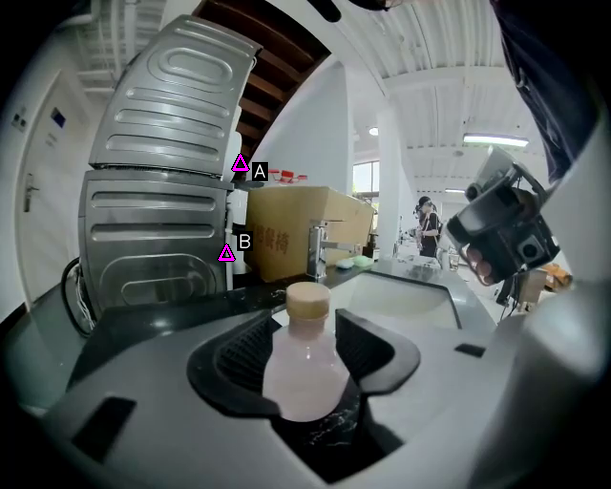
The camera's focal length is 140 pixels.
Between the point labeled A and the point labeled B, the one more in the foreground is the point labeled B.
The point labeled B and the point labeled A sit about 185.5 cm from each other.
